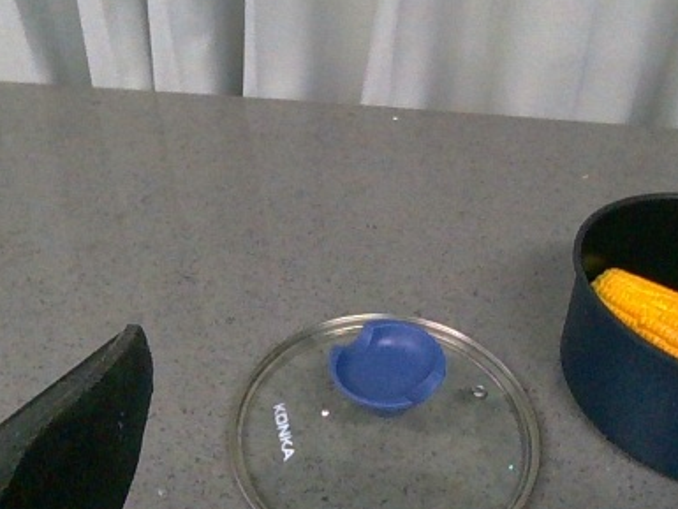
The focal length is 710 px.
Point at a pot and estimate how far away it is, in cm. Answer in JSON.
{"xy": [663, 400], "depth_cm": 34.3}
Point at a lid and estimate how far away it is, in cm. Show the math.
Location: (384, 442)
Edges: (229, 443), (539, 443)
Apparent size = 539 − 229 = 310 px
Physical size ≈ 16.7 cm
Depth = focal length × physical size / apparent size = 710 × 16.7 / 310 = 38.2 cm
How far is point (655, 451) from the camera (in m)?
0.362
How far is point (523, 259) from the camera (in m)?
0.527
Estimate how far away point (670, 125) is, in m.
0.734
